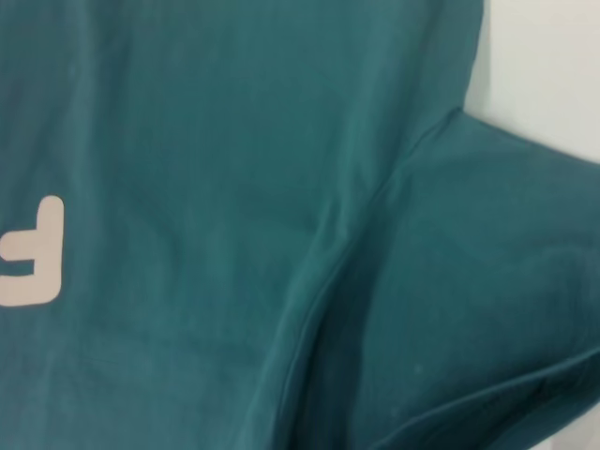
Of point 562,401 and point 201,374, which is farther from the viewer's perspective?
point 201,374

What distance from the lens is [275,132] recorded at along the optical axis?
236 mm

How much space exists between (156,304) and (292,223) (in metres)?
0.066

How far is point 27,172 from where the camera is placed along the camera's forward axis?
25.8cm

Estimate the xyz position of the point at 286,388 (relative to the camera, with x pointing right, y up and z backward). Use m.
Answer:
(-0.006, -0.054, -0.192)

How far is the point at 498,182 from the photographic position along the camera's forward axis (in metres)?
0.212

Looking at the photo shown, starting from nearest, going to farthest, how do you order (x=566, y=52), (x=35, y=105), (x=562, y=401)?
(x=562, y=401), (x=566, y=52), (x=35, y=105)

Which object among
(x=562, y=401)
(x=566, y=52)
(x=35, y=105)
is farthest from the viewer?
(x=35, y=105)

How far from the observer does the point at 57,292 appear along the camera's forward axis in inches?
9.64

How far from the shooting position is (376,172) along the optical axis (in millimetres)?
213

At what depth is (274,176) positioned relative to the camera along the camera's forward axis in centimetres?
23.2

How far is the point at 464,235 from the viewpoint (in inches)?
8.33

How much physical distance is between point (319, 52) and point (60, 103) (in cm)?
12.1

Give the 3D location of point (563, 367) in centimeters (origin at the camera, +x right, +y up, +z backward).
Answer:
(8.8, -4.8, -19.7)

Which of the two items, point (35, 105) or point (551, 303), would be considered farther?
point (35, 105)

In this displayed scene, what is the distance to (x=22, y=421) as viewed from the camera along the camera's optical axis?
240 millimetres

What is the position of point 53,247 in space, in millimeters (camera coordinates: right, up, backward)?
(-109, -8, -249)

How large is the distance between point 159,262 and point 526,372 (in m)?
0.147

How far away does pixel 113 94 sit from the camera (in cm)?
25.5

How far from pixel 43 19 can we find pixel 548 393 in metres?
0.269

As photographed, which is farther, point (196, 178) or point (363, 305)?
point (196, 178)

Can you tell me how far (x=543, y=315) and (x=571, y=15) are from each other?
0.377 feet
